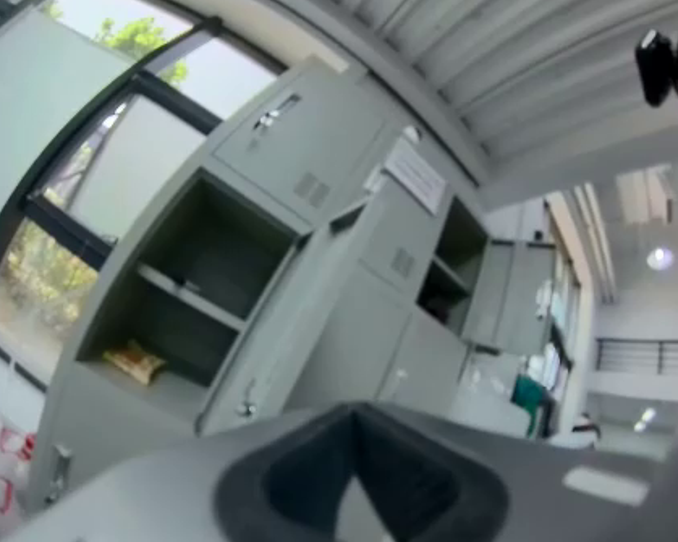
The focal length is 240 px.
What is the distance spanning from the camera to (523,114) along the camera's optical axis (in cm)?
116.9

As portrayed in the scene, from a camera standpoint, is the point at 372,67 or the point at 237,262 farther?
the point at 372,67

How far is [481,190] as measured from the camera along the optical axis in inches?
62.33

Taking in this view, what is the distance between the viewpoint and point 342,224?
1.179 ft

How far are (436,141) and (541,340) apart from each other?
141.1cm

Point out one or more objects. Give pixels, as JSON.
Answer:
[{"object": "open locker", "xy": [178, 298]}]

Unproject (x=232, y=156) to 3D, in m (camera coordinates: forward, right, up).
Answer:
(0.451, -0.216, 0.233)

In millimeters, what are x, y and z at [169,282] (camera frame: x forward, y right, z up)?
(424, -331, -19)

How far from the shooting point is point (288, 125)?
0.515 m

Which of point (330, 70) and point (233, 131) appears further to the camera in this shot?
point (330, 70)

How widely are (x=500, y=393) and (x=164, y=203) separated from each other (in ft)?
4.172

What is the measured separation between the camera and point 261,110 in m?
0.488

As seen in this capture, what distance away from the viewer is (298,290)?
0.337 metres

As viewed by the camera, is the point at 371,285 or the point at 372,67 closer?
the point at 371,285

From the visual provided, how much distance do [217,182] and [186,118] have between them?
105.5cm

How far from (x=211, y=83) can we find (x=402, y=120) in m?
1.156

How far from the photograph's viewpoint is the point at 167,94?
3.211 ft

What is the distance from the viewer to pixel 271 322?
32.2 centimetres
